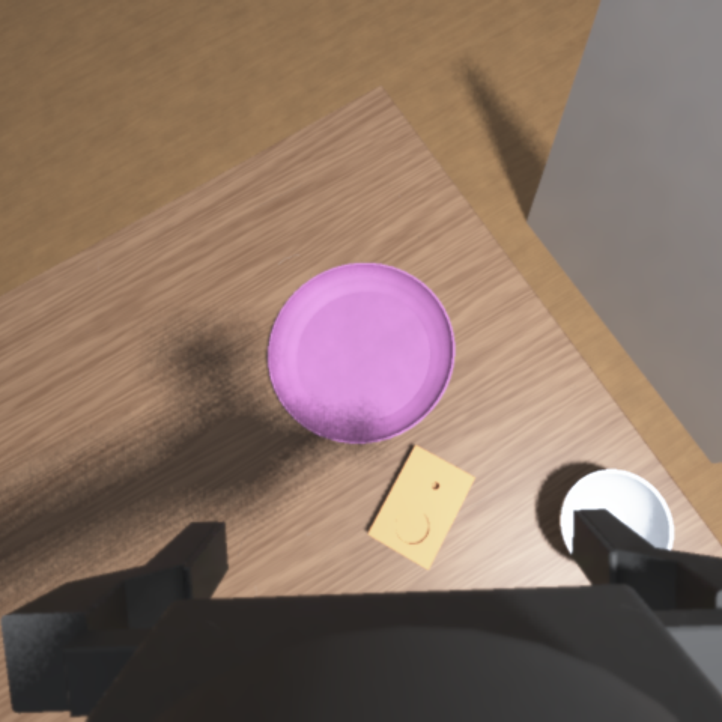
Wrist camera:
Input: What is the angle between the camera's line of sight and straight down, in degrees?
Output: around 17 deg
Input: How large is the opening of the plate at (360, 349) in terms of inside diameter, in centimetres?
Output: around 16 cm
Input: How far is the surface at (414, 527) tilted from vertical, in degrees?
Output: around 90 deg
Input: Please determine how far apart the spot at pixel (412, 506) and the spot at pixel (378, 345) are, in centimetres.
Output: around 15 cm
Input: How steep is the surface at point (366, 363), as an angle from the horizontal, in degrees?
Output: around 0 deg
